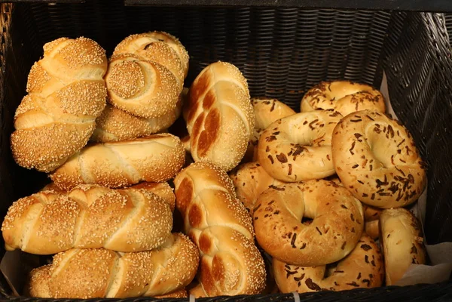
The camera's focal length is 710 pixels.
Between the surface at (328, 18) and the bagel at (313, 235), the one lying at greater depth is the surface at (328, 18).
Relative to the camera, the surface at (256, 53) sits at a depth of 88.3 cm.
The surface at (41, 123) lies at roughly 69.9 cm from the camera.
